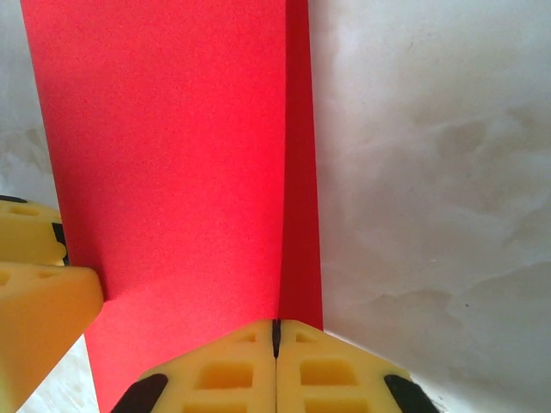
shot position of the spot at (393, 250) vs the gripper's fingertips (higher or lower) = higher
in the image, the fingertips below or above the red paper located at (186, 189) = below
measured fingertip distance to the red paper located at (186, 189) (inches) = 2
